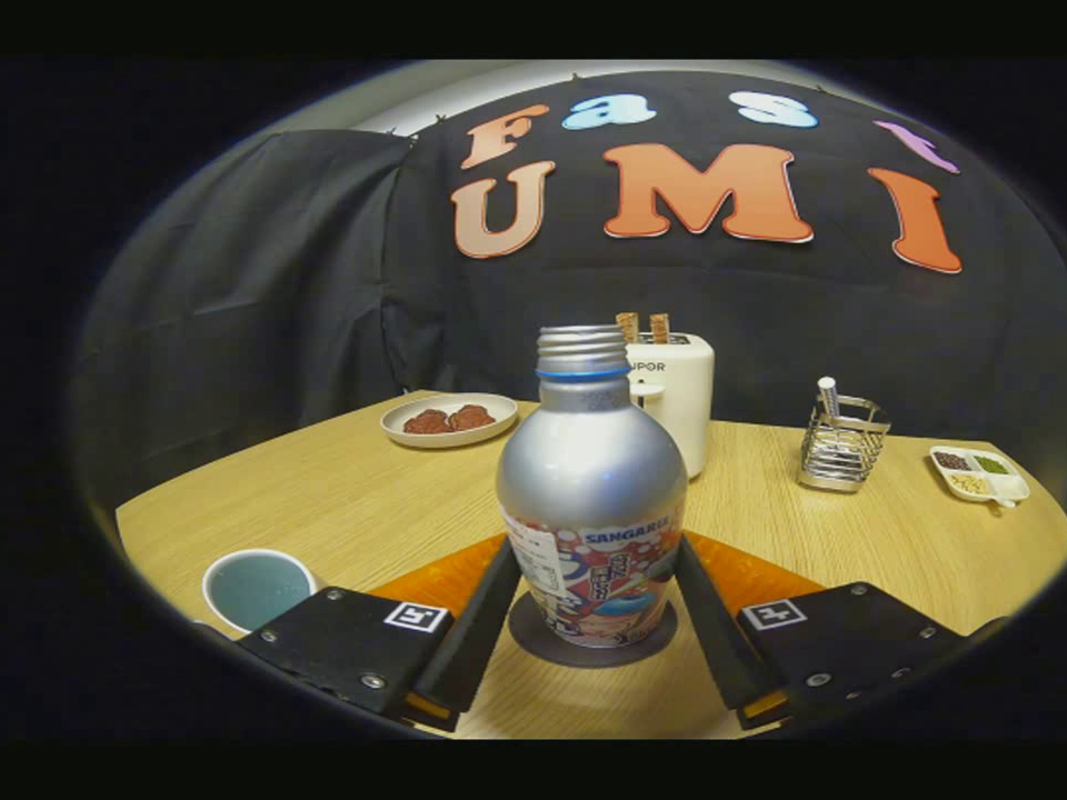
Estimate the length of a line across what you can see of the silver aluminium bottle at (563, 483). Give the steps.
True size ≈ 6.0 cm
Endpoints: (498, 475), (683, 499)
Size in the image = √((683 - 498)² + (499 - 475)²) = 187 px
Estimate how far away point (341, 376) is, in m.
0.794
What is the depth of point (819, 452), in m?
0.330
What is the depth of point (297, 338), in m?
0.689
